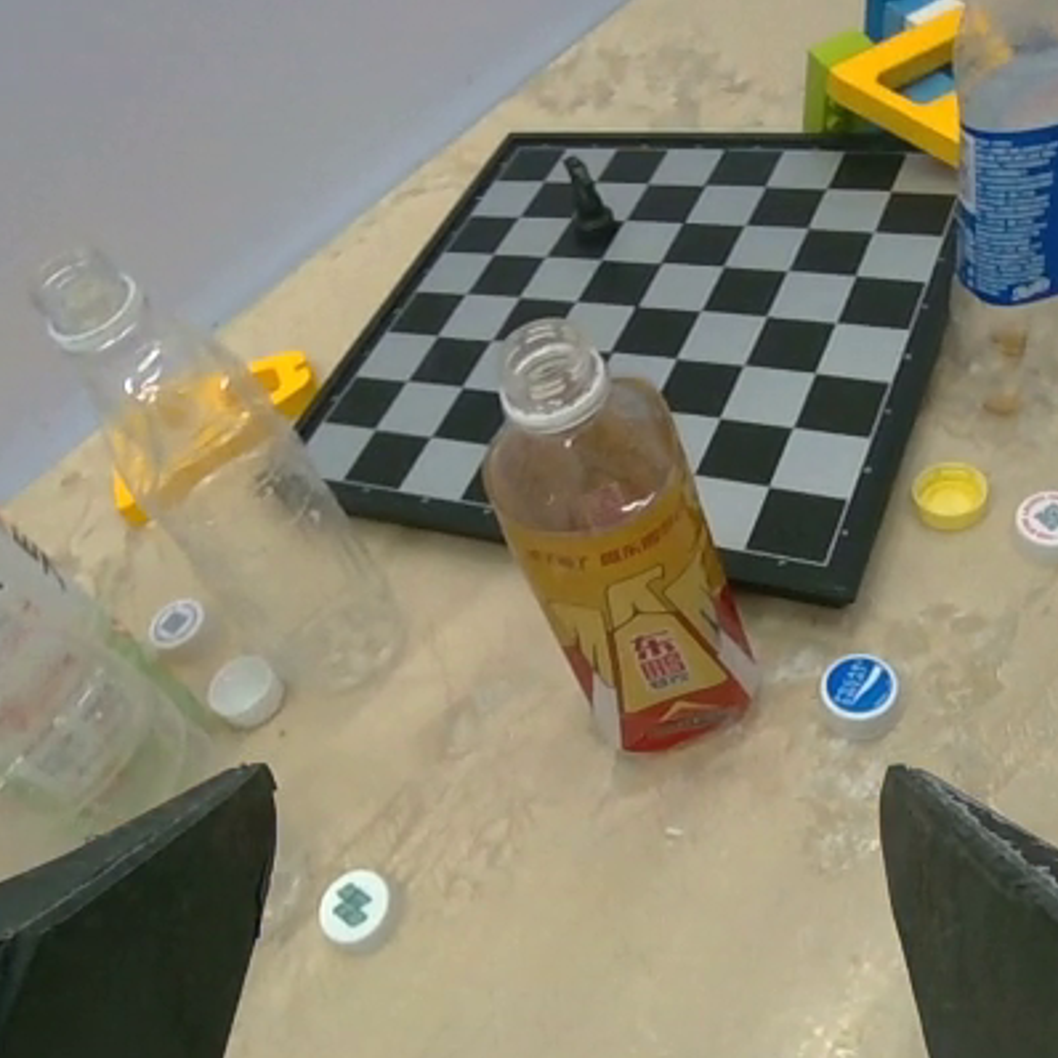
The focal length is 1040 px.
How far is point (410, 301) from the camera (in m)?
0.59
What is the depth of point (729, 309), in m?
0.53
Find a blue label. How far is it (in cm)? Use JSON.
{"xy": [1043, 182], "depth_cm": 37.6}
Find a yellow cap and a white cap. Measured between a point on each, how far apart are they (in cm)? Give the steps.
Yellow cap: pixel (947, 493), depth ≈ 44.8 cm
White cap: pixel (859, 684), depth ≈ 39.5 cm
Gap in the image plane ≈ 9.4 cm
Depth gap = 44.8 - 39.5 = 5.3 cm
Distance = √(gap in the image plane² + depth gap²) = √(9.4² + 5.3²) = 10.8 cm
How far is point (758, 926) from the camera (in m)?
0.36
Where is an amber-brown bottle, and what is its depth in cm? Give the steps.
Position in the image: (588, 471)
Edges: (518, 564), (699, 500)
Size in pixels = √((699 - 518)² + (564 - 500)²) = 192 px
True size ≈ 6.0 cm
Depth = focal length × true size / size in pixels = 1040 × 6.0 / 192 = 32.5 cm
